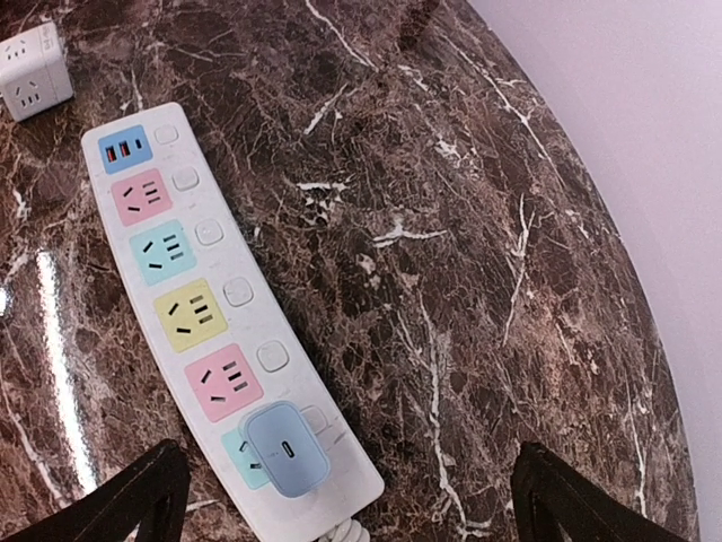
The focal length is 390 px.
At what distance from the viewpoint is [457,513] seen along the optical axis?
236 mm

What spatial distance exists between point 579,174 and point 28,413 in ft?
1.98

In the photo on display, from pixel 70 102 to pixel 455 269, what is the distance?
0.36 meters

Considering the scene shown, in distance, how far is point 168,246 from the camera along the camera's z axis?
0.689 feet

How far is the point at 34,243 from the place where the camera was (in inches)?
8.09

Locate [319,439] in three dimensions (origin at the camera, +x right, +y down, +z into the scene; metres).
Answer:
(-0.017, 0.092, 0.199)

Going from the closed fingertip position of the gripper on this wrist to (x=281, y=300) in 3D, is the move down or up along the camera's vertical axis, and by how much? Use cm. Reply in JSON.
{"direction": "up", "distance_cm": 3.3}

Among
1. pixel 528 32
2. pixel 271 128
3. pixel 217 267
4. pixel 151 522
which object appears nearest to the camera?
pixel 151 522

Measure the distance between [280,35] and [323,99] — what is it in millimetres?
104

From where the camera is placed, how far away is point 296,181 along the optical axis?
290mm

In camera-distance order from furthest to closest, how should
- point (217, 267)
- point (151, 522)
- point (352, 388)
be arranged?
point (352, 388), point (217, 267), point (151, 522)

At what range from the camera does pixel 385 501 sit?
8.85 inches

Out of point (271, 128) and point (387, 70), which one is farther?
point (387, 70)

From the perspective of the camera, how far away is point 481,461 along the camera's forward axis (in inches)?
10.07

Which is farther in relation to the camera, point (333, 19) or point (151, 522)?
point (333, 19)

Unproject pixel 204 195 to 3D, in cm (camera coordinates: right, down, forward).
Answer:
(-9.2, -4.8, 22.9)

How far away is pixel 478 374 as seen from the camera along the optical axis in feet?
0.92

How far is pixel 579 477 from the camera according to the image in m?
0.07

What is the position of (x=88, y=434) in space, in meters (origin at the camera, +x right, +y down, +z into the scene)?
(-0.157, 0.097, 0.181)

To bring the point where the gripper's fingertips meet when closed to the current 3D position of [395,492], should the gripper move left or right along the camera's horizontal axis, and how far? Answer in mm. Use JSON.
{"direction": "right", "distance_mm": 30}

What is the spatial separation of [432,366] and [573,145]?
1.387 feet

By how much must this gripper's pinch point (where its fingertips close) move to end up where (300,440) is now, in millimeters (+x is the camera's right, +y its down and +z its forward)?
(-22, 22, 64)

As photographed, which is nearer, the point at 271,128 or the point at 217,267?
the point at 217,267

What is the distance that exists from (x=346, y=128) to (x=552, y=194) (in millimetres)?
246

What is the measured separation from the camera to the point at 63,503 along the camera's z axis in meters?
0.16

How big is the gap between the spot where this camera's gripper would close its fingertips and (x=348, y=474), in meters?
0.12

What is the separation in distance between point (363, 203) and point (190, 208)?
13.6cm
